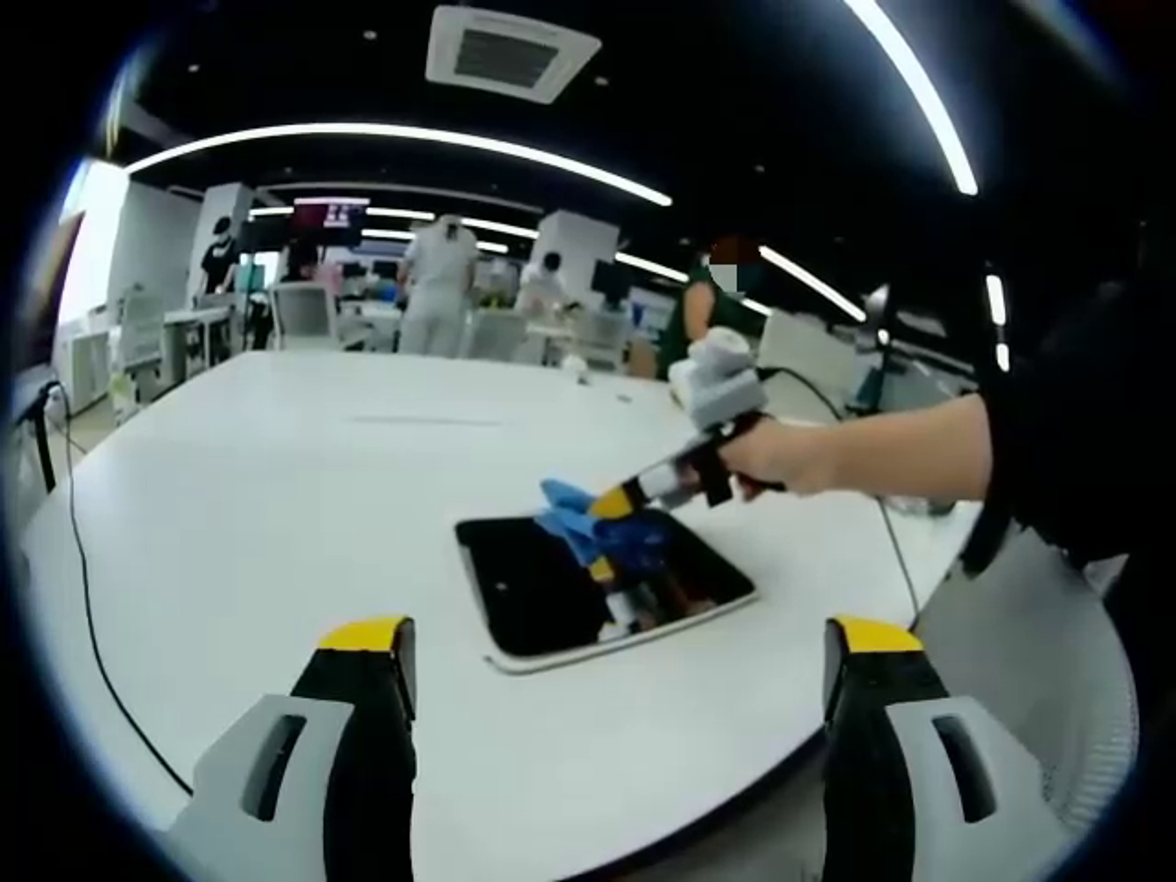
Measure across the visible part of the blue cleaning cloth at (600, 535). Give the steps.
Actual span ≈ 12.0 cm
Endpoints: (545, 511), (662, 563)
Span in the image = √((662 - 545)² + (563 - 511)²) = 128 px
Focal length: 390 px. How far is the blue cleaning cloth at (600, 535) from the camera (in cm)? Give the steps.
Distance from the camera = focal length · actual span / span in the image = 390 · 12.0 / 128 = 36.6 cm
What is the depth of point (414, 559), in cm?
26.5
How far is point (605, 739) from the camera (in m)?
0.163
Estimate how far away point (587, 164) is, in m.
3.459
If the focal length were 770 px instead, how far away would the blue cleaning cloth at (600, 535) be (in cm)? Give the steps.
Distance from the camera = focal length · actual span / span in the image = 770 · 12.0 / 128 = 72.2 cm
